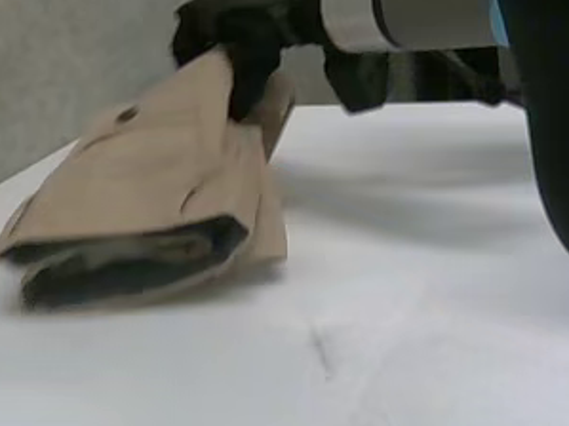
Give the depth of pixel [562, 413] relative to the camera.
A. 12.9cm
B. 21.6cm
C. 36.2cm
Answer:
C.
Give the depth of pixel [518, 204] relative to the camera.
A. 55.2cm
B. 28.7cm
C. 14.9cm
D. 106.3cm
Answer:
A.
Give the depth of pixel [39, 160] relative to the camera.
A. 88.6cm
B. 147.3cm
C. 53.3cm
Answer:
A.
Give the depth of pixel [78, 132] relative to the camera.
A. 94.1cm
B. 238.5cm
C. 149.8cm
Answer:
A.
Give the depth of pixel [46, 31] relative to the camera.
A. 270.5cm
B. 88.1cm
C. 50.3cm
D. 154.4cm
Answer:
B.
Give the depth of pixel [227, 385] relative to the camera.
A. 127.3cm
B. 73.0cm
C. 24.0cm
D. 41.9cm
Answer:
D.
